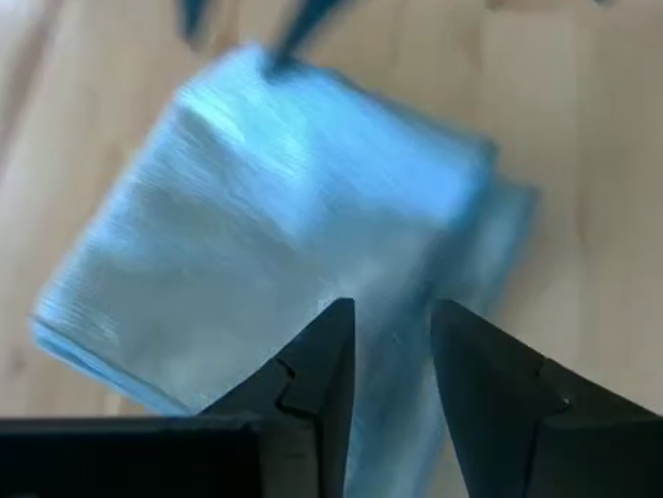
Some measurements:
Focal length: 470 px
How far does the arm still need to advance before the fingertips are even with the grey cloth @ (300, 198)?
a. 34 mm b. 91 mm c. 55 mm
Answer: b.
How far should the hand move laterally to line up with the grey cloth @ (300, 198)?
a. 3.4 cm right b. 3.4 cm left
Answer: b.
